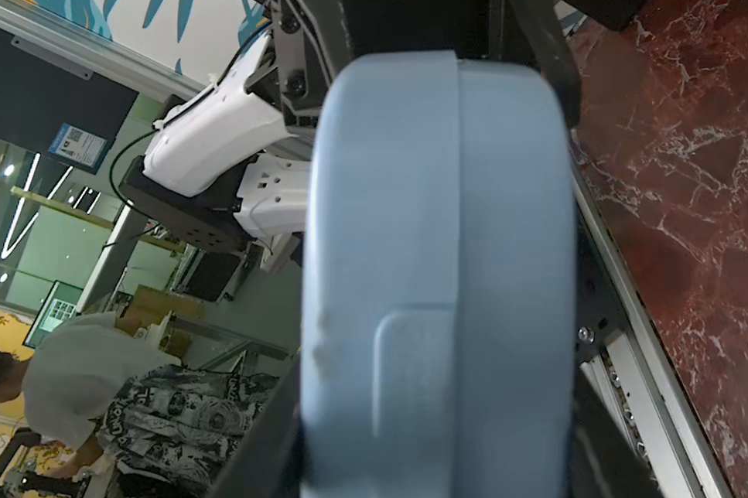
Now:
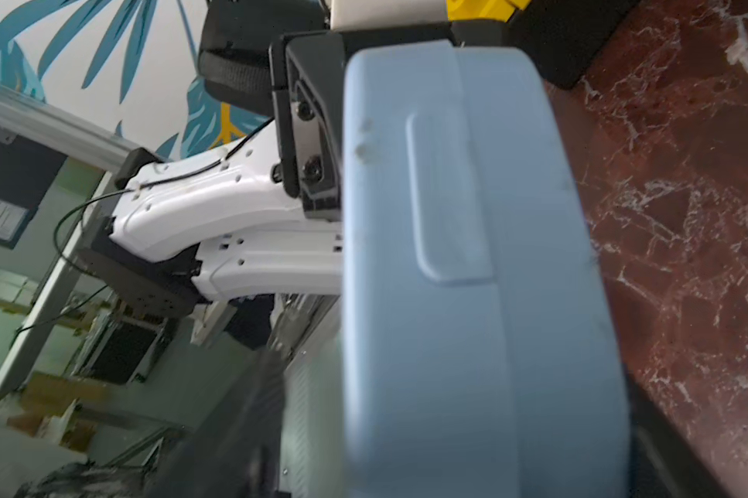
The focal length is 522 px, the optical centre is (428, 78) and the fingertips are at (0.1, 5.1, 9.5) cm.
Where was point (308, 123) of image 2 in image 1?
[291, 35]
